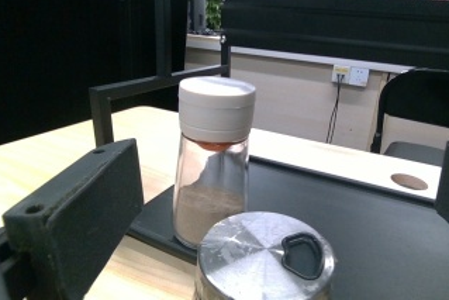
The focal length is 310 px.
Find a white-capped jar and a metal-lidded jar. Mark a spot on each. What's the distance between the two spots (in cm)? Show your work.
White-capped jar: at (217, 99), depth ≈ 20.8 cm
Metal-lidded jar: at (265, 255), depth ≈ 12.6 cm
Offset in the image plane ≈ 7.9 cm
Depth offset = 20.8 − 12.6 = 8.2 cm
Distance = √(offset in the image plane² + depth offset²) = √(7.9² + 8.2²) = 11.4 cm
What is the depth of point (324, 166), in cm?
47.4
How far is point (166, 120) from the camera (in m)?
0.664
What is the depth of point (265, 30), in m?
0.377
